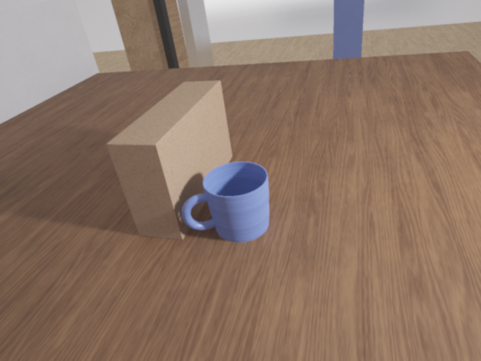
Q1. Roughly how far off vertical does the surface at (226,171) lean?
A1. 2 degrees

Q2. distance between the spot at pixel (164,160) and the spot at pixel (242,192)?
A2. 122 millimeters

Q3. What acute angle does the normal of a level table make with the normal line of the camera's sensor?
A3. 58 degrees

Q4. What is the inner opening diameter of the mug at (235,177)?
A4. 74 millimeters

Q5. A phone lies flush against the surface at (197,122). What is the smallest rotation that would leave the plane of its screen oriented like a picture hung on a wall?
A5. 0 degrees

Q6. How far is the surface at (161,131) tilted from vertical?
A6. 89 degrees

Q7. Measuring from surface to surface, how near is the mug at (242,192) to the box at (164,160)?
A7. 9 millimeters

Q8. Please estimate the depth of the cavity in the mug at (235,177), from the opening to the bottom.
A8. 67 millimeters

